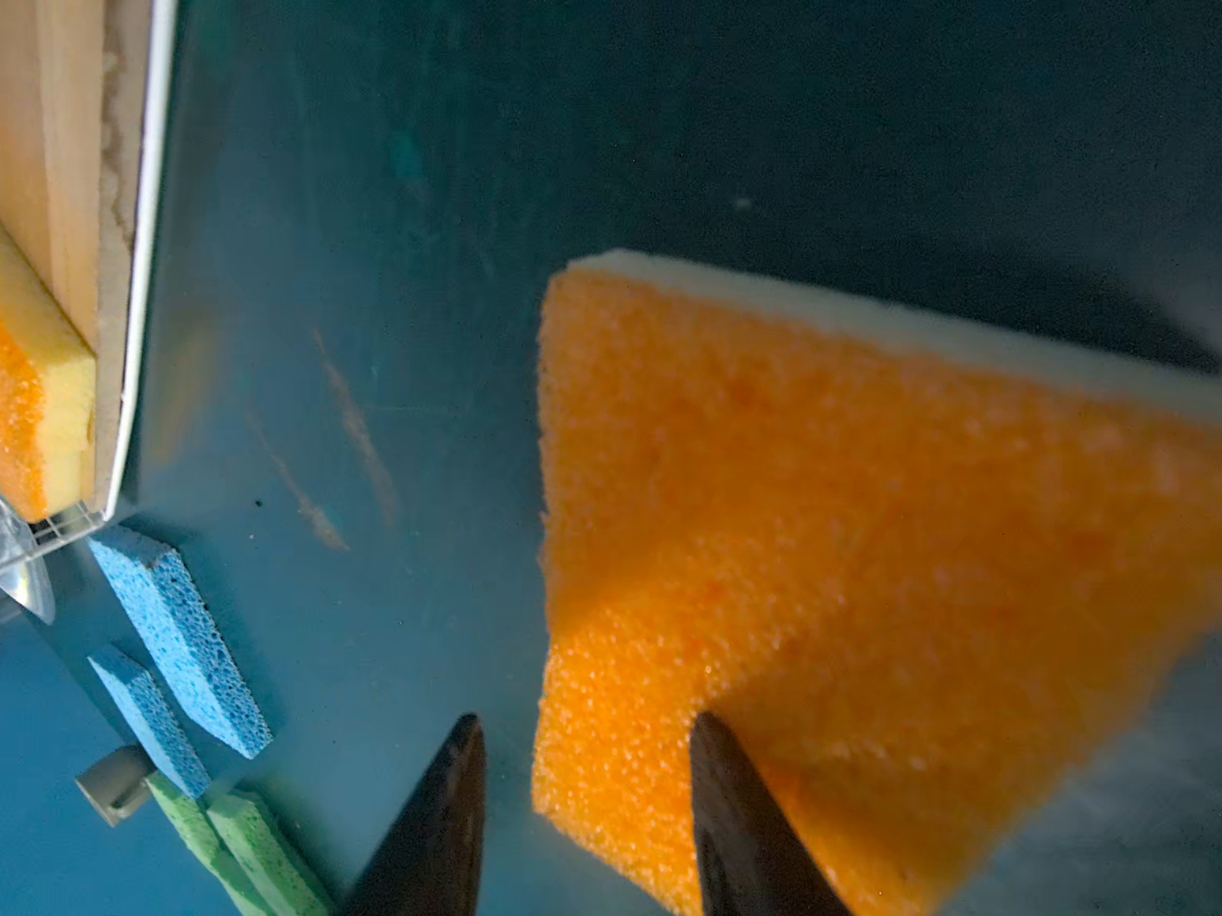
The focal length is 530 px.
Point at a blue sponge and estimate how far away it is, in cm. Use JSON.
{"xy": [143, 567], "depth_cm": 24.2}
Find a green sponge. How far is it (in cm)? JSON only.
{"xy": [285, 883], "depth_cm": 37.2}
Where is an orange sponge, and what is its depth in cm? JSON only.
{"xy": [901, 531], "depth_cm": 6.4}
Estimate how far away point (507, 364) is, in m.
0.10
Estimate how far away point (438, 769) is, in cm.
8.4
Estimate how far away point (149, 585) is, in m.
0.25
